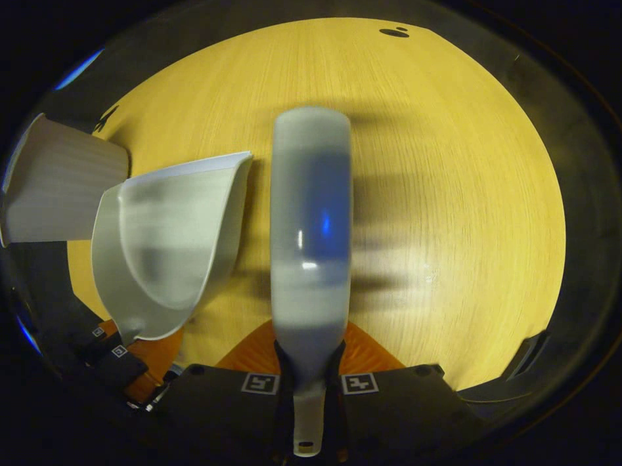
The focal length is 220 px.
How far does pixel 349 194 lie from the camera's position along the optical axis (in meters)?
0.090

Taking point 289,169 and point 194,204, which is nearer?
point 289,169

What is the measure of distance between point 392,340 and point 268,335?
0.112 metres

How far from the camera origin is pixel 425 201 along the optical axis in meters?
0.145

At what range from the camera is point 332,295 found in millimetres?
87

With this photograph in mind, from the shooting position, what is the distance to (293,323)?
8.7cm

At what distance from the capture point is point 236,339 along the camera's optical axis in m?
0.177

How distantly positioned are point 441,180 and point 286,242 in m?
0.139

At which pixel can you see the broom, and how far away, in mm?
[311, 220], 83 mm

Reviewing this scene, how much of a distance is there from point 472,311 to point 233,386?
7.81 inches

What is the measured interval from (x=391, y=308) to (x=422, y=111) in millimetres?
198

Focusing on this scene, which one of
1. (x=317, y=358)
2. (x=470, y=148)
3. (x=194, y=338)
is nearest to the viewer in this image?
(x=317, y=358)

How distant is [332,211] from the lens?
8.5 centimetres

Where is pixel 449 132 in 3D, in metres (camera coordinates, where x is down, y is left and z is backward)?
(-0.102, -0.124, -0.137)

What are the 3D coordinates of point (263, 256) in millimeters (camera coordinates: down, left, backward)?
(22, 39, -170)

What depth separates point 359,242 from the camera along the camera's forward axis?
0.511ft

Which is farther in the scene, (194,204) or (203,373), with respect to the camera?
(194,204)

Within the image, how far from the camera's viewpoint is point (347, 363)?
80 millimetres
